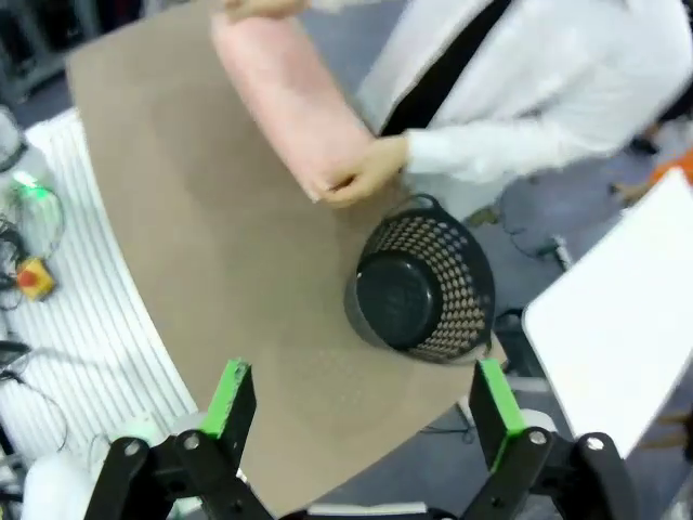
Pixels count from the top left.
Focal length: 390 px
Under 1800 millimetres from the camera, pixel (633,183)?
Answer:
No
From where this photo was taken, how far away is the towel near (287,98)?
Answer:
607 millimetres
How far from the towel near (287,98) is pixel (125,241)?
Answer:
417 millimetres
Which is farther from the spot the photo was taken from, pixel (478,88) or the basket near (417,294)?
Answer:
The basket near (417,294)
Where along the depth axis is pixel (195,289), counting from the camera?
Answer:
701 millimetres
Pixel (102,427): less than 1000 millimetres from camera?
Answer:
Yes
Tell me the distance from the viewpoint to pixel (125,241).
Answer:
687 millimetres
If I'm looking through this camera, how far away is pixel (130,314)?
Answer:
789 millimetres
